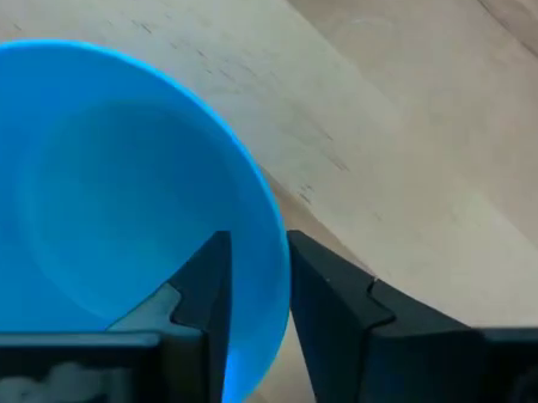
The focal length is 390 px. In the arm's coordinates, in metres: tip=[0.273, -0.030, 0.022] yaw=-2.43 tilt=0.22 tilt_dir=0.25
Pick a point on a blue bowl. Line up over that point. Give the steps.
Blue bowl: at (66, 171)
Spot straight below the gripper: (277, 214)
Offset right in the image ~ -0.077 m
Offset up in the image ~ 0.013 m
Image right, in the arm's axes = (cos(yaw), sin(yaw)) = (cos(-2.43), sin(-2.43)) = (-0.757, -0.653)
Image up, in the arm's axes = (-sin(yaw), cos(yaw)) = (0.653, -0.757)
Move = offset right * image right + offset up * image up = -0.077 * (-0.757, -0.653) + 0.013 * (0.653, -0.757) = (0.067, 0.040) m
Goal = tip + move = (0.273, -0.030) + (0.067, 0.040) = (0.340, 0.010) m
Length of the move = sqrt(0.067**2 + 0.040**2) = 0.078 m
Lined up already (within 0.02 m)? 0.078 >= 0.02, so no
